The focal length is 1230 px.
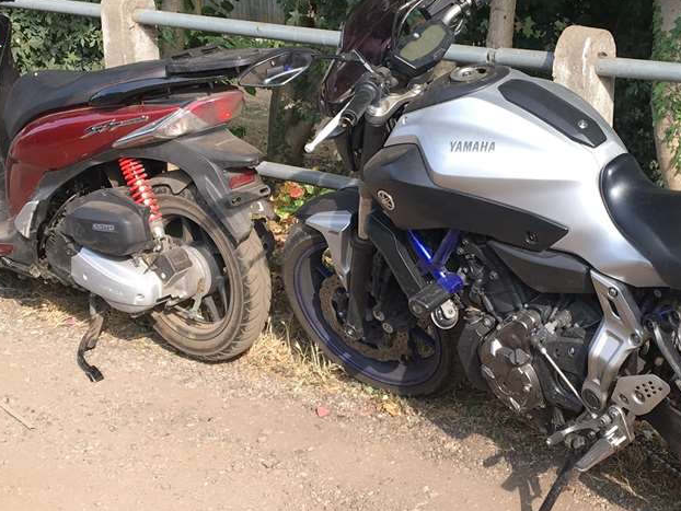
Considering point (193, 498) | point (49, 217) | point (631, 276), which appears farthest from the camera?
point (49, 217)

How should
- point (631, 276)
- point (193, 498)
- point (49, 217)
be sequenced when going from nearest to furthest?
point (631, 276), point (193, 498), point (49, 217)

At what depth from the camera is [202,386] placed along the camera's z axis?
4.49 m

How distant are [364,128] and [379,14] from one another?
359 millimetres

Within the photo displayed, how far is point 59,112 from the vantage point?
4601 mm

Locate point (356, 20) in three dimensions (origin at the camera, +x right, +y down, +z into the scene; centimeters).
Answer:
(5, -70, 367)

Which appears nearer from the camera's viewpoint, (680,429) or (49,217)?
(680,429)

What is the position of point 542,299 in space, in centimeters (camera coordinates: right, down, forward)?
(55, 12, 331)

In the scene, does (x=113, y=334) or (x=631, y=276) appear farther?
(x=113, y=334)

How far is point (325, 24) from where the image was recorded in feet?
21.2

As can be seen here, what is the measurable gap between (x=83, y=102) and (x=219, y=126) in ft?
1.61

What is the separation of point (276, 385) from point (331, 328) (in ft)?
0.97

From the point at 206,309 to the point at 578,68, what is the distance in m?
1.65

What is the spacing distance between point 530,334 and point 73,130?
2061 millimetres

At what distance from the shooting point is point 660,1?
16.9 feet

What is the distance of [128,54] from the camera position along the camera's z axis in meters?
5.50

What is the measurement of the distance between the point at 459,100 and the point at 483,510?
47.1 inches

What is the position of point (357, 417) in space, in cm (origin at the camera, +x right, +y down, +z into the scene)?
(6, 55, 418)

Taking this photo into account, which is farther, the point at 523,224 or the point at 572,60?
the point at 572,60

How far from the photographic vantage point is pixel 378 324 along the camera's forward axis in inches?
162

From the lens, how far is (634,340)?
303 cm

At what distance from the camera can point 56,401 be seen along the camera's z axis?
14.6ft

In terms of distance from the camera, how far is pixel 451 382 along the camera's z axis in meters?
4.11
